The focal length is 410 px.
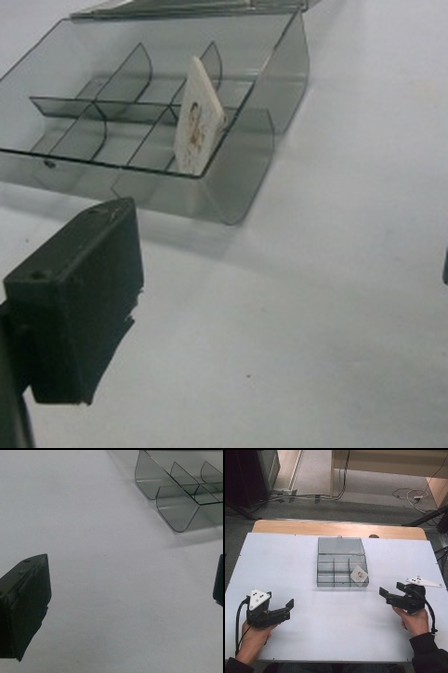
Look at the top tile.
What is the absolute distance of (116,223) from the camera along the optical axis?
0.09 meters

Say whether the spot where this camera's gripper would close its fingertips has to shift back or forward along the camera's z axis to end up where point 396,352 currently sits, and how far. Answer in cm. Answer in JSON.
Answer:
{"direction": "forward", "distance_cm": 3.1}

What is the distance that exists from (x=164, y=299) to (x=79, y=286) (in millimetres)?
117

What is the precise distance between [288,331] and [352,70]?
16.5 cm

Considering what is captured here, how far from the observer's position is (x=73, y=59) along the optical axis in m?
0.31

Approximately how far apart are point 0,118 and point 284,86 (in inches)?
7.25

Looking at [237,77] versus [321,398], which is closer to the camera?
[321,398]

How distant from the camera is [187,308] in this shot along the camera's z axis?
0.595 ft

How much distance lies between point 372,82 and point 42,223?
20.8 cm

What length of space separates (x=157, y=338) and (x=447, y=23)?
24.7 centimetres

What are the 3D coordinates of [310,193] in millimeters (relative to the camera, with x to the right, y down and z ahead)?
(43, -15, 195)

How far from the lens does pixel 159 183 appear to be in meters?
0.18

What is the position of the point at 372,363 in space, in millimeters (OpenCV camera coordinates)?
(54, 51, 143)

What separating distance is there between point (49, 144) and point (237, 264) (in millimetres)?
180

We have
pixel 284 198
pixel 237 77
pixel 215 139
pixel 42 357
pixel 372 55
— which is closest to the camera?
pixel 42 357

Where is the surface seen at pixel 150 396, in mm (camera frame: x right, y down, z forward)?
(-29, 69, 164)

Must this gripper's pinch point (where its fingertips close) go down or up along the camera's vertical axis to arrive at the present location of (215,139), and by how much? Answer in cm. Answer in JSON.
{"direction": "up", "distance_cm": 4.2}

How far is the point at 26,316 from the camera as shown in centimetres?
7.0

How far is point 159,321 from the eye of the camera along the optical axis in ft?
0.60

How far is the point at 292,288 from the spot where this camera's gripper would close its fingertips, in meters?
0.06

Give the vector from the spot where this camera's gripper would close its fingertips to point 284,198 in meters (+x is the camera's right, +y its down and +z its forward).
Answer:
(0.010, -0.019, 0.088)

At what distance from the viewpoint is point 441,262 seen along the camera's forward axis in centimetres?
15.5

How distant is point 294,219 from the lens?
0.19m

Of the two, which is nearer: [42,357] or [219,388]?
[42,357]

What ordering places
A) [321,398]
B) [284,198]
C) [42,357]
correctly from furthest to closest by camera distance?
[284,198] > [321,398] > [42,357]

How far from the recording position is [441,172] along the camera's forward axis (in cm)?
17.8

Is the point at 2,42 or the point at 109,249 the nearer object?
the point at 109,249
